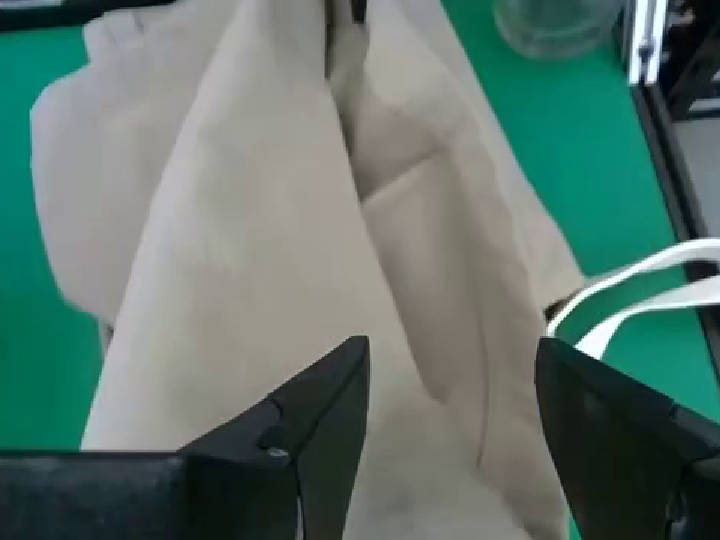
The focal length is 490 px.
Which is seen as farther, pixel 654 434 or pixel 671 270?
pixel 671 270

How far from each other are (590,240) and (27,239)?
1.148 ft

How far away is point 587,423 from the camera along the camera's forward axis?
7.6 cm

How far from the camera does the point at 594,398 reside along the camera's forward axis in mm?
73

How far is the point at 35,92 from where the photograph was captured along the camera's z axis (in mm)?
368

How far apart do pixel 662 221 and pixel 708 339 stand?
7.4 centimetres

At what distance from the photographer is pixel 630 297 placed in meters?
0.257

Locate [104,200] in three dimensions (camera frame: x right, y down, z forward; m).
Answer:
(-0.147, -0.040, 0.291)

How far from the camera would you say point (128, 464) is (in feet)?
0.120

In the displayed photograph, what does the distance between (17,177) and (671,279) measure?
0.418m

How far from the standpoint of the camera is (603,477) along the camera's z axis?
0.232ft

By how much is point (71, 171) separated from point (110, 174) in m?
0.025

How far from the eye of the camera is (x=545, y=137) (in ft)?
1.004

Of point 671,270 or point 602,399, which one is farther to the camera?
point 671,270

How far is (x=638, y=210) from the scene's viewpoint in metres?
0.280

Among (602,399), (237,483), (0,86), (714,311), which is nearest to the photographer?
(237,483)

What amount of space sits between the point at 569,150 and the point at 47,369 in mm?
340

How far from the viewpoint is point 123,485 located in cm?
3.7

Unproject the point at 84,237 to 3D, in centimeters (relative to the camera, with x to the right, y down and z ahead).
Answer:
(-15.6, -1.8, 28.7)

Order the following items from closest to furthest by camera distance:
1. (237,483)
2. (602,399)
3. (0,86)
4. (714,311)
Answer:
(237,483) < (602,399) < (714,311) < (0,86)

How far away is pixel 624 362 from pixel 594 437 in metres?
0.205

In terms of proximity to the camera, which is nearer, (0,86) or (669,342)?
(669,342)

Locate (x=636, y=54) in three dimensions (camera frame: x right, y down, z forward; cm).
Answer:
(18.4, -14.4, 31.0)
